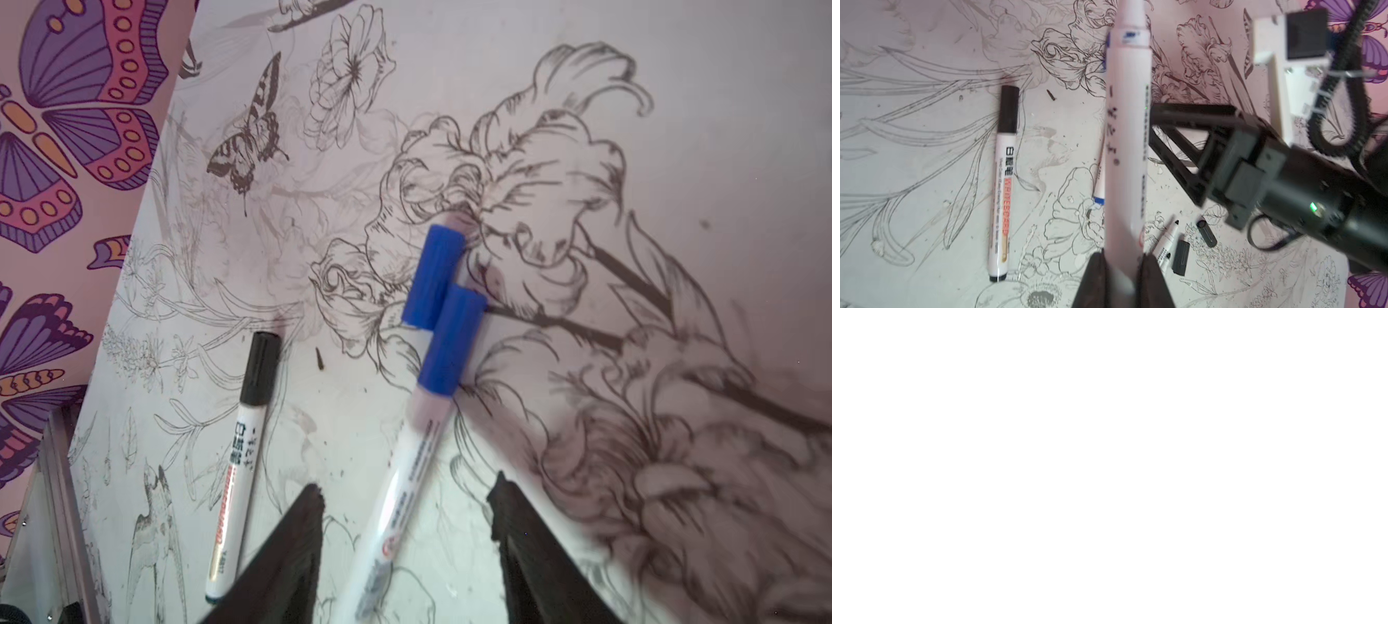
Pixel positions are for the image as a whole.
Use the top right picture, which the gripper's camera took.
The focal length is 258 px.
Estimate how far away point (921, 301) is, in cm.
17.6
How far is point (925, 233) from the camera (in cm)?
17.7
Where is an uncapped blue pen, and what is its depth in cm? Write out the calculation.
Pixel: (1127, 120)
Opposite edges: (1104, 153), (1147, 154)
Apparent span = sqrt((1147 - 1104)^2 + (154 - 153)^2) = 43 px
Physical span ≈ 1.3 cm
Distance from the camera = focal length * physical span / apparent span = 258 * 1.3 / 43 = 7.8 cm
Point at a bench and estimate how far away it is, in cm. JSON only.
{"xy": [888, 175], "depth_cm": 16.6}
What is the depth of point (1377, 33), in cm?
49.9
